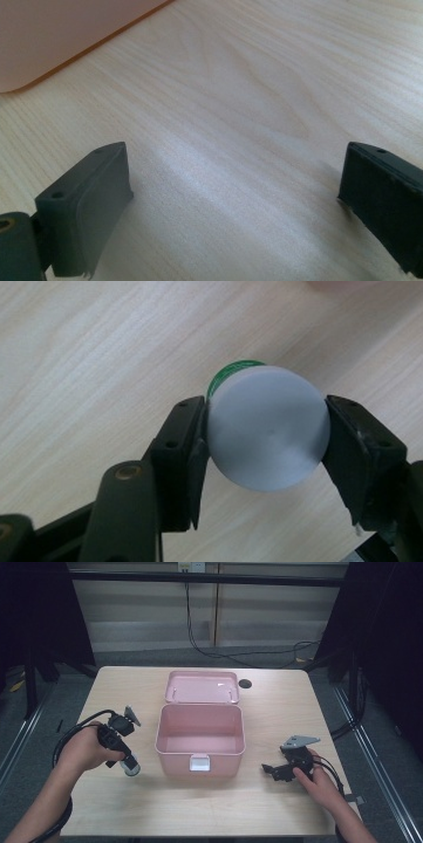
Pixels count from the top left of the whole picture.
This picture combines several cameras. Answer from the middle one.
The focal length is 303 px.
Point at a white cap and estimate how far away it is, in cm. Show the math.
Pixel: (268, 427)
Edge pixels: (268, 365), (268, 491)
Size in pixels = 491 - 365 = 126 px
Actual size ≈ 4.0 cm
Depth = focal length * actual size / size in pixels = 303 * 4.0 / 126 = 9.6 cm
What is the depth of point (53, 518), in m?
0.191
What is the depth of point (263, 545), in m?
0.214
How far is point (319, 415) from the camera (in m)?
0.095
